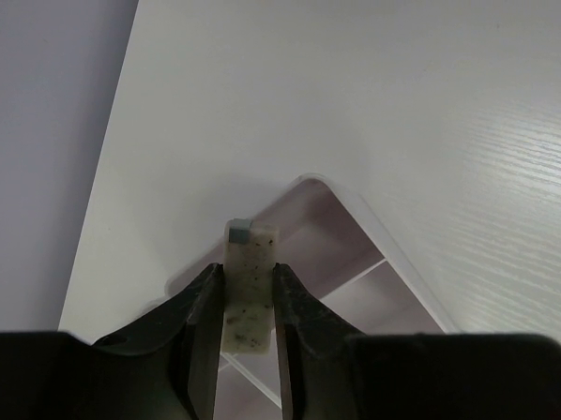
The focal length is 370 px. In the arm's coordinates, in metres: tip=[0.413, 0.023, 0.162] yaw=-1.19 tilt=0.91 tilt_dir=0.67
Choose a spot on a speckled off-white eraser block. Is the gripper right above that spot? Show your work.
Speckled off-white eraser block: pixel (250, 249)
Going straight down, the gripper lands at: (249, 270)
Gap right in the picture ≈ 0.005 m
Gap up in the picture ≈ 0.010 m
Picture right, in the arm's axes = (cos(yaw), sin(yaw)) = (cos(-1.19), sin(-1.19)) = (0.372, -0.928)
Picture up, in the arm's axes = (-sin(yaw), cos(yaw)) = (0.928, 0.372)
Move = gap right × picture right + gap up × picture up = 0.005 × (0.372, -0.928) + 0.010 × (0.928, 0.372) = (0.011, -0.001) m
Goal = tip + move = (0.413, 0.023) + (0.011, -0.001) = (0.424, 0.022) m
Distance to move = √(0.011² + (-0.001)²) = 0.011 m
Lined up (within 0.02 m)? 0.011 < 0.02, so yes
